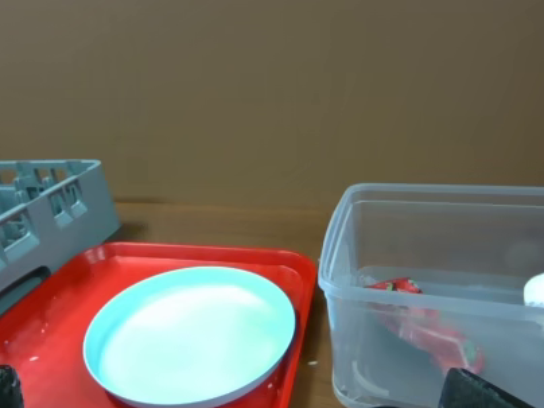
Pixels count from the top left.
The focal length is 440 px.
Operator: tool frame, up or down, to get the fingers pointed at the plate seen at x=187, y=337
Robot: For pointing at the plate seen at x=187, y=337, the required vertical shift in gripper coordinates is down.
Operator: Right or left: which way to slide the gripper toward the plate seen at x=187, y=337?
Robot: Compared with the jaws, the plate seen at x=187, y=337 is off to the left.
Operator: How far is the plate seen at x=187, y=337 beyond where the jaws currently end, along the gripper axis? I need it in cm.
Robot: For the fingertips to be even with the plate seen at x=187, y=337, the arm must advance 24.6 cm.
